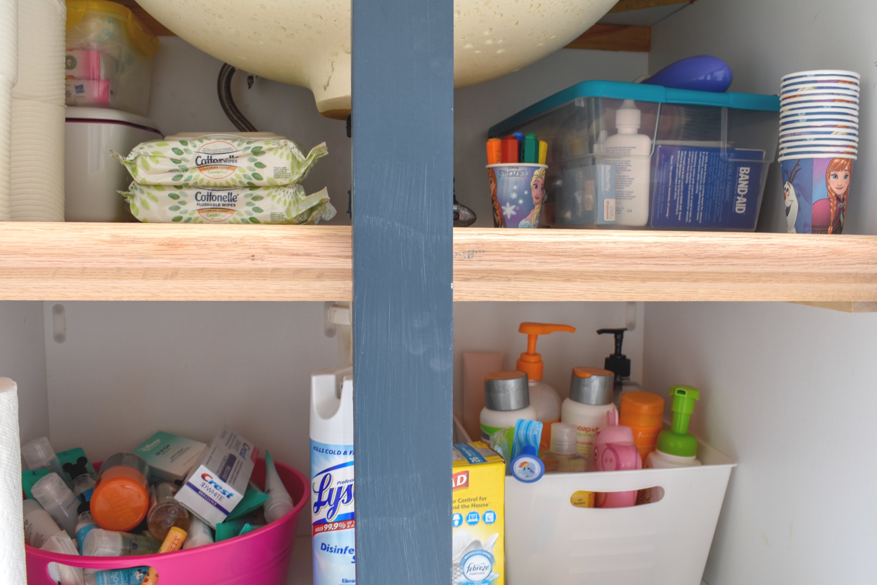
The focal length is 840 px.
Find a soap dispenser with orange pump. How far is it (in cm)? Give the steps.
Location: (534, 375)
Edge pixels: (535, 323), (546, 449)
Size in pixels = √((546 - 535)² + (449 - 323)²) = 126 px
Real size ≈ 14.3 cm
Distance = focal length × real size / size in pixels = 840 × 14.3 / 126 = 95.3 cm
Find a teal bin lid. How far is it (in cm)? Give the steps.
Location: (638, 97)
Edge pixels: (488, 131), (778, 97)
Size in pixels = √((778 - 488)² + (131 - 97)²) = 292 px
Real size ≈ 26.4 cm
Distance = focal length × real size / size in pixels = 840 × 26.4 / 292 = 75.9 cm
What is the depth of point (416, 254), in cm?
48.0
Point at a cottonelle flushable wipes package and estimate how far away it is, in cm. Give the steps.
Location: (221, 162)
Edge pixels: (116, 157), (326, 152)
Size in pixels = √((326 - 116)² + (157 - 152)²) = 210 px
Real size ≈ 17.6 cm
Distance = focal length × real size / size in pixels = 840 × 17.6 / 210 = 70.4 cm
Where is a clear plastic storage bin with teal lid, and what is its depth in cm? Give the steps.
Location: (653, 154)
Edge pixels: (489, 133), (771, 162)
Size in pixels = √((771 - 489)² + (162 - 133)²) = 283 px
Real size ≈ 25.7 cm
Distance = focal length × real size / size in pixels = 840 × 25.7 / 283 = 76.3 cm
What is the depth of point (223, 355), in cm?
97.6
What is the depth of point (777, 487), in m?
0.81
